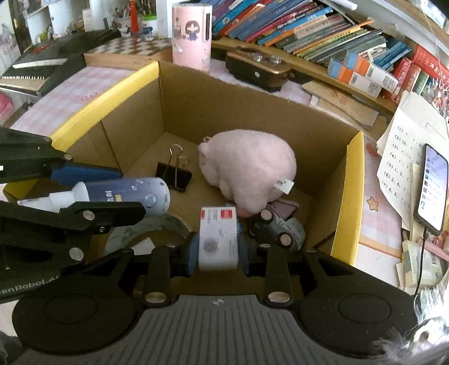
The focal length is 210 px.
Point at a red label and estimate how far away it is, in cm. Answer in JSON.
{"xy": [226, 214], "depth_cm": 15.5}
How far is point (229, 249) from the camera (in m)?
0.133
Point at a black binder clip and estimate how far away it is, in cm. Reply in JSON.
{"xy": [174, 174], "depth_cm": 24.4}
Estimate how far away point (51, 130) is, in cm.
30.9
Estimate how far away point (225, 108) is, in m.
0.216
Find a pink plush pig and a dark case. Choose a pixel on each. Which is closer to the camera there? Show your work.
Pink plush pig: at (250, 162), depth ≈ 17.7 cm
Dark case: at (258, 70), depth ≈ 36.7 cm
Compare the depths: 17.7 < 36.7
Answer: pink plush pig
